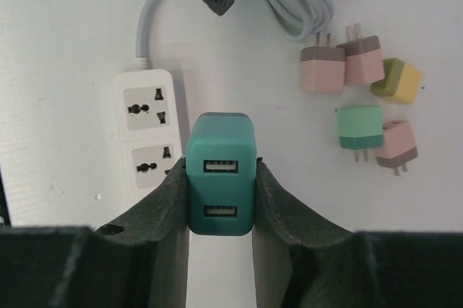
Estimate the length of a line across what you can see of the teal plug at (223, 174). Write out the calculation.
Physical size: about 2.5 cm
Edge pixels: (186, 174), (256, 174)
Size in the image = 256 - 186 = 70 px
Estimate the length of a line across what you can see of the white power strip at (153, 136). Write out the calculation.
Physical size: about 4.8 cm
Edge pixels: (121, 140), (179, 133)
Size in the image = sqrt((179 - 121)^2 + (140 - 133)^2) = 58 px
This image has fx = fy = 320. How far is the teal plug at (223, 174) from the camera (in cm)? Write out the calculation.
Depth = focal length * physical size / size in the image = 320 * 2.5 / 70 = 11.4 cm
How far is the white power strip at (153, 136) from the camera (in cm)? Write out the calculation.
Depth = focal length * physical size / size in the image = 320 * 4.8 / 58 = 26.5 cm
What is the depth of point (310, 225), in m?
0.077
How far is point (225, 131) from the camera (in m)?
0.118
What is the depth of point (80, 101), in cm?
27.6
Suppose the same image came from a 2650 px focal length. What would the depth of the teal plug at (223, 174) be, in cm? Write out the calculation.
Depth = focal length * physical size / size in the image = 2650 * 2.5 / 70 = 94.6 cm
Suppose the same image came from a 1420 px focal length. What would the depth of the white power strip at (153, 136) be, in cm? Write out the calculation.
Depth = focal length * physical size / size in the image = 1420 * 4.8 / 58 = 117.5 cm
